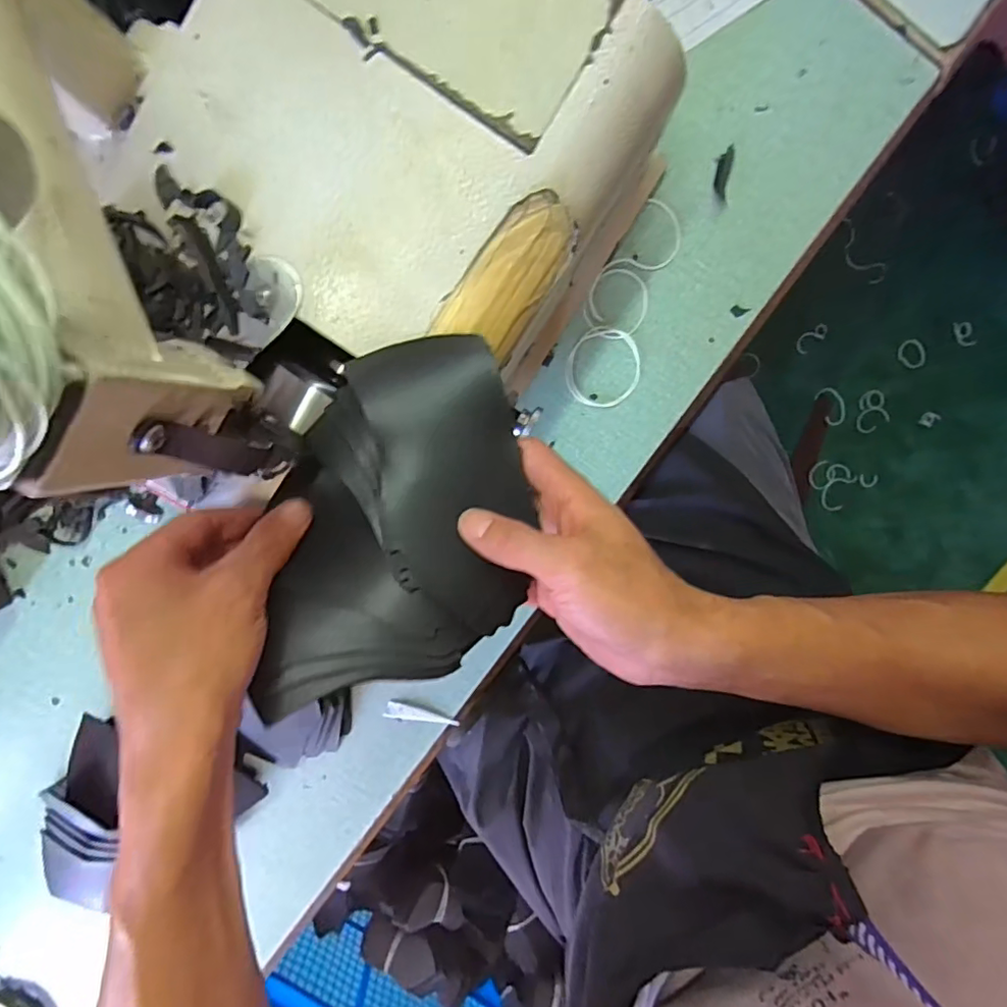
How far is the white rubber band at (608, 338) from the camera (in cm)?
44.1
